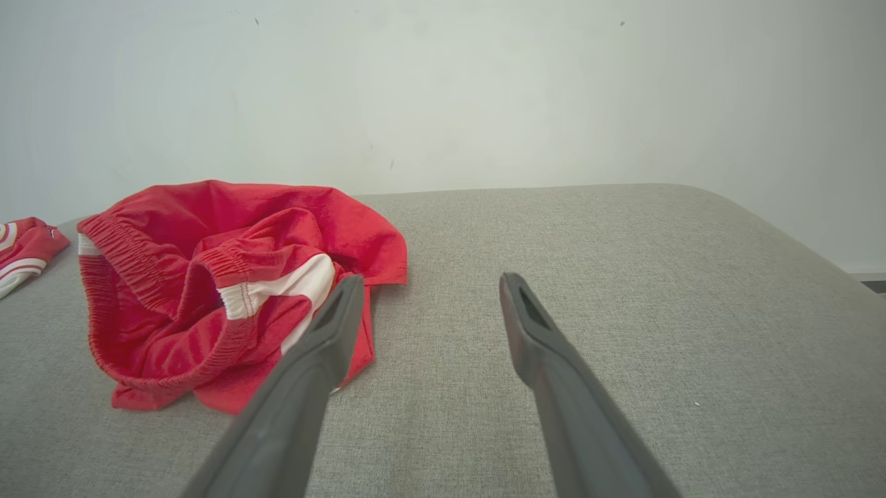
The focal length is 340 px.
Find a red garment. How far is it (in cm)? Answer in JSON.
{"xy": [217, 258], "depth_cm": 18.4}
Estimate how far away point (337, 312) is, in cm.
9.3
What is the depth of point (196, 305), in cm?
21.5
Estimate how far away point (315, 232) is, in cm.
26.5
